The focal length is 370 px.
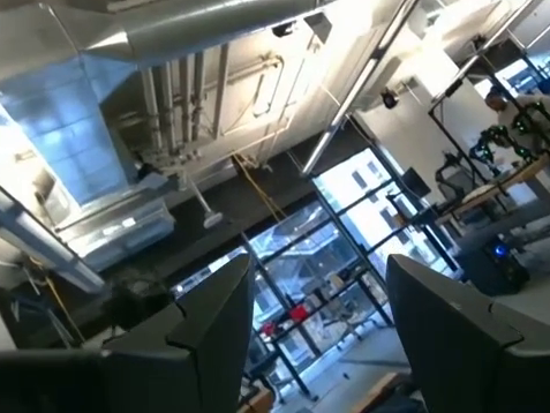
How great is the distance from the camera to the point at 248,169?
5.342 meters

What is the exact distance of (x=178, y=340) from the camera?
62 millimetres

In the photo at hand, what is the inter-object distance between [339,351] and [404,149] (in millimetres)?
2662

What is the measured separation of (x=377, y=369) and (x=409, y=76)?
3644 mm

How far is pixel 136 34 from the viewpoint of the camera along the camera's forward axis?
203.7cm

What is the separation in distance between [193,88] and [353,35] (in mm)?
1649

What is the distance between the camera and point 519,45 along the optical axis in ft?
15.162

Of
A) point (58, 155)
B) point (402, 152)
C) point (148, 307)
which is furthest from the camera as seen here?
point (402, 152)

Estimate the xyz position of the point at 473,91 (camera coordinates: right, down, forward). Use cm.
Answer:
(233.1, -134.7, 425.7)

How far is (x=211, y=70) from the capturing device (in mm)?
3452

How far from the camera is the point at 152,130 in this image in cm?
382.0

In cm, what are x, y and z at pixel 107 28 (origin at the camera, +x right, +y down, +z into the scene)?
(-87.0, -93.0, 198.8)

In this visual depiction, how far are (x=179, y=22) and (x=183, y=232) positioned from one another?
3.241 meters

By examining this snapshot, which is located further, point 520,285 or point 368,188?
point 368,188

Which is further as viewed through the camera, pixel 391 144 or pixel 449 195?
pixel 391 144

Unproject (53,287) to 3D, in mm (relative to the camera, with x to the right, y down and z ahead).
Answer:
(-2442, 900, 4257)

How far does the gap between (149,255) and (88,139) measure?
252.2 centimetres

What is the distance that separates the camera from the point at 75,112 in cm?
229.2

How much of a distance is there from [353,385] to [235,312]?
12.742ft

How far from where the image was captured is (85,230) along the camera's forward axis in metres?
4.018

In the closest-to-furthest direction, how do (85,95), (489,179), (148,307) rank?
(148,307), (85,95), (489,179)

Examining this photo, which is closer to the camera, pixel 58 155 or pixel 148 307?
pixel 148 307

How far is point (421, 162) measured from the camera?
4.688 metres
